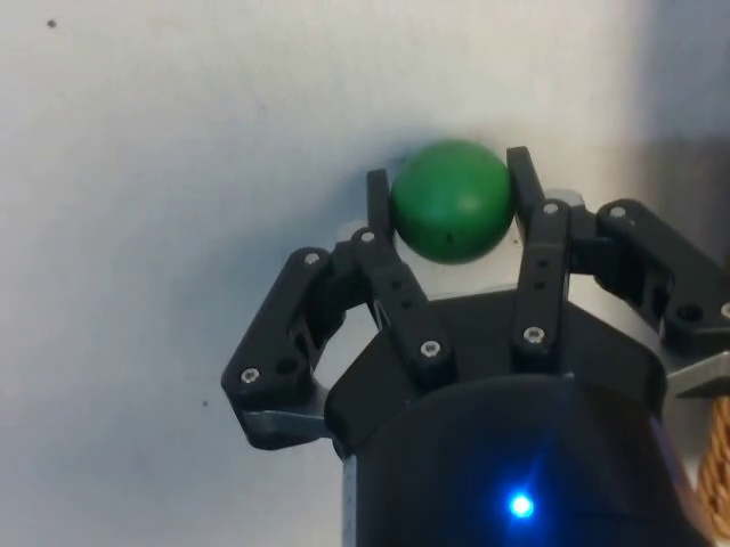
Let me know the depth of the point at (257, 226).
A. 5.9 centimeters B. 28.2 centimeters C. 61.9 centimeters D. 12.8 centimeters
B
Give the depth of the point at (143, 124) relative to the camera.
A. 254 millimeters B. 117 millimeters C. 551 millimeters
A
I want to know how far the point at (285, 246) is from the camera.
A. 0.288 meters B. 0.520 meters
A
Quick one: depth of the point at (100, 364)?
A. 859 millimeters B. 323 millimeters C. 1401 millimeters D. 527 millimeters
B
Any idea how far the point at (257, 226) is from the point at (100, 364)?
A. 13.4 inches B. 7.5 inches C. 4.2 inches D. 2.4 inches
C
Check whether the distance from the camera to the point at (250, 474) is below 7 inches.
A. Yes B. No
B
